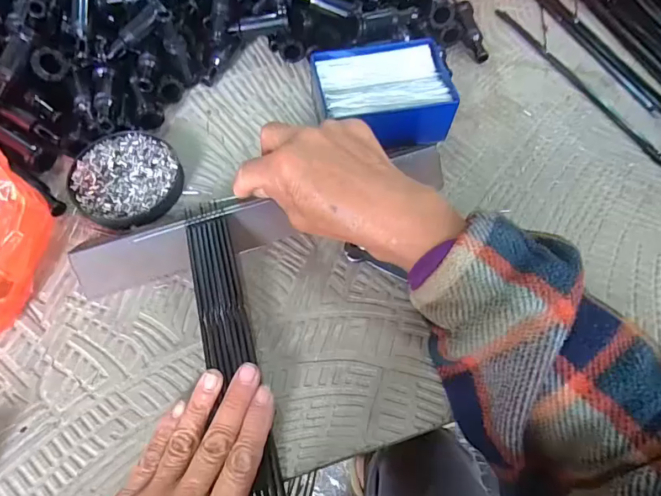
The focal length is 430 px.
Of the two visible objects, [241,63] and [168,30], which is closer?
[168,30]

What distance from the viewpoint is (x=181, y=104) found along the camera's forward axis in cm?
39.6

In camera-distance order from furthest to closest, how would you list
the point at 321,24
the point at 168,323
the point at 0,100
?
the point at 321,24, the point at 0,100, the point at 168,323

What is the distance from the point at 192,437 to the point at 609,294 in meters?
0.302

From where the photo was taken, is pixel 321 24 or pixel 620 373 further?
pixel 321 24

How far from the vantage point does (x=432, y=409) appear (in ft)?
0.907

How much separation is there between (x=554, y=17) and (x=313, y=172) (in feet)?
1.276

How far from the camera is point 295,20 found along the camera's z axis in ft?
1.266

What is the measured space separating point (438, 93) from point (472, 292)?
7.55 inches

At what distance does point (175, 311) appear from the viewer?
0.996 ft

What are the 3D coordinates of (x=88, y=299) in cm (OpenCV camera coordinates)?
(-17.2, 3.6, 30.7)

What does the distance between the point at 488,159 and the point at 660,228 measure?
144mm

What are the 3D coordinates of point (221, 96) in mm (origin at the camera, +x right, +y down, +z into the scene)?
(-102, -141, 403)

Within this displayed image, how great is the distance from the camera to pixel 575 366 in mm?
223

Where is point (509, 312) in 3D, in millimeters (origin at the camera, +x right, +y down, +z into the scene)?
(93, 33, 224)

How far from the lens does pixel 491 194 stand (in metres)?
0.357

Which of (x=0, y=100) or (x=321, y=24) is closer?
(x=0, y=100)

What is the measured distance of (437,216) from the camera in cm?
25.0

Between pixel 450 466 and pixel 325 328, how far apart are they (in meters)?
0.237

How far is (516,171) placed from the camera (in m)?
0.368

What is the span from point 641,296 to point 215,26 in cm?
41.4

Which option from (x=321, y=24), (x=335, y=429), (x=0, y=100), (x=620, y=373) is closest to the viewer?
(x=620, y=373)

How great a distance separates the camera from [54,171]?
35.7cm
